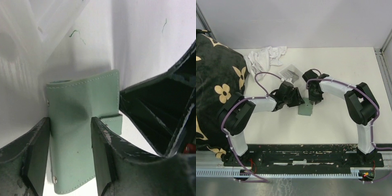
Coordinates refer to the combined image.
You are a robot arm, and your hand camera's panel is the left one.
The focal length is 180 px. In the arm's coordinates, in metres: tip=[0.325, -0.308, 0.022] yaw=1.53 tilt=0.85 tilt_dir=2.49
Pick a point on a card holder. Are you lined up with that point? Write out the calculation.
Card holder: at (82, 98)
Where the gripper would land if it went straight down: (70, 120)
Error right in the image: about 0.006 m
Error up in the image: about 0.020 m
Image right, in the arm's axes = (cos(yaw), sin(yaw)) = (cos(1.53), sin(1.53)) = (0.041, 0.999)
Image up, in the arm's axes = (-sin(yaw), cos(yaw)) = (-0.999, 0.041)
Move = error right * image right + error up * image up = 0.006 * (0.041, 0.999) + 0.020 * (-0.999, 0.041) = (-0.020, 0.007) m
Target = tip + move = (0.325, -0.308) + (-0.020, 0.007) = (0.305, -0.301) m
Distance to move = sqrt((-0.020)^2 + 0.007^2) = 0.021 m
Lined up (within 0.02 m)? 0.021 >= 0.02, so no
